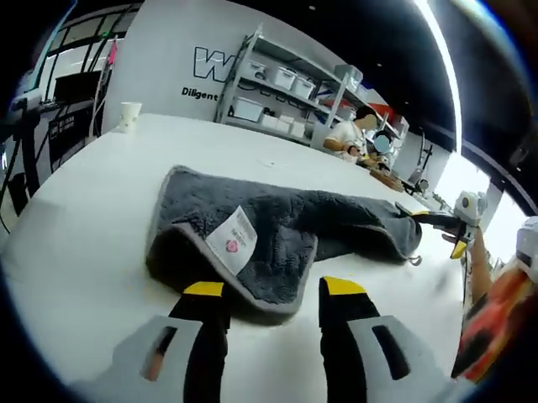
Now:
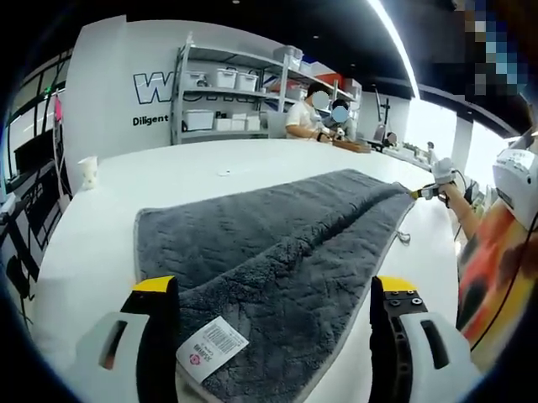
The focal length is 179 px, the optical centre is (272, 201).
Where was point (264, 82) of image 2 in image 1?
[318, 94]
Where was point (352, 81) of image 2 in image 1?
[402, 118]
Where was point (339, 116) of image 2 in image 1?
[380, 145]
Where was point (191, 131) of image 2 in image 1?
[236, 117]
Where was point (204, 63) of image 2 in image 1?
[267, 57]
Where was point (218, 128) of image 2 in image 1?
[264, 123]
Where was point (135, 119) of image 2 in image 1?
[185, 89]
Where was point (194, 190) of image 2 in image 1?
[236, 168]
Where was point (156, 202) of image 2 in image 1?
[193, 166]
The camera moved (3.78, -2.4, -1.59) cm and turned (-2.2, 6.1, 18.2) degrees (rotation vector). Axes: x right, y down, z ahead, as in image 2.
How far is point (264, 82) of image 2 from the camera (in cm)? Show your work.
Same point in image 1: (318, 94)
Lens distortion: too large to triangulate
Depth by eye ≈ 273.5 cm
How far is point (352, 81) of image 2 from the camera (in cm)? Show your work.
Same point in image 1: (402, 118)
Lens distortion: too large to triangulate
Depth by eye ≈ 404.3 cm
